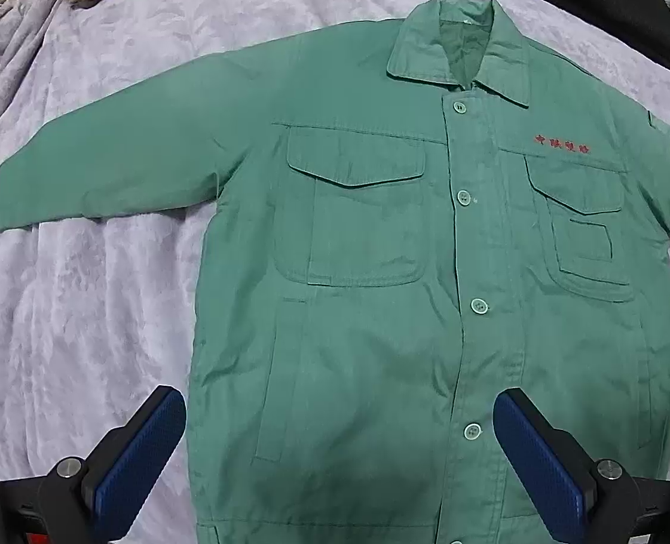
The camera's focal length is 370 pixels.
Determine whether pixel <385, 239> is positioned at a distance of less than 0.1 m from the camera. (yes/no)
Answer:
No.
Estimate the true distance between the lilac plush bedspread located at <125, 293> and the green cotton work jacket located at <392, 293>. Measure in m. Tell me briefly.
Answer:
I'd say 0.270 m.
What's the camera's distance to the green cotton work jacket located at <392, 293>, in m? Tell me briefly.
Answer:
Looks like 0.308 m.
If you stretched a string from pixel <36, 323> straight to pixel <369, 326>, how long would it be, in m? Tell me briefly.
Answer:
I get 0.400 m.
Please tell me the depth of pixel <443, 37> as seen from the camera. Measure in m. Tell me briefly.
Answer:
Somewhere near 0.368 m.
Measure the straight-line distance from pixel <443, 37> to pixel <178, 260>. Measure in m. Tell me briefly.
Answer:
Roughly 0.400 m.
